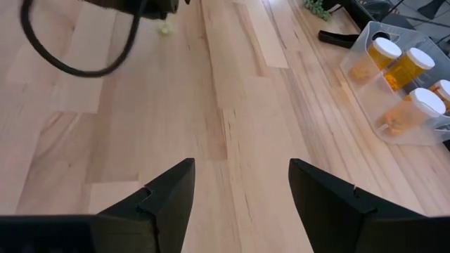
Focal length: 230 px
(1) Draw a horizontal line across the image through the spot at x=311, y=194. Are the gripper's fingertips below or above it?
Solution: In the image, the gripper's fingertips are above the spot at x=311, y=194.
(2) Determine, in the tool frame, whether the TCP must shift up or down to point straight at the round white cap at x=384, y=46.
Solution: Move the gripper up.
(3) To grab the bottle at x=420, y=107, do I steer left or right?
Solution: I'm going with right.
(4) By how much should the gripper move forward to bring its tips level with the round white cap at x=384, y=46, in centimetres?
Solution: Around 29 centimetres forward.
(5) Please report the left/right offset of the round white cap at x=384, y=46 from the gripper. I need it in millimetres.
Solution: 244 millimetres to the right.
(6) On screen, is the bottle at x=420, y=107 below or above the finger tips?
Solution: The bottle at x=420, y=107 appears above the finger tips in the photo.
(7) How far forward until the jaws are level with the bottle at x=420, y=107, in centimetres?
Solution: 19 centimetres.
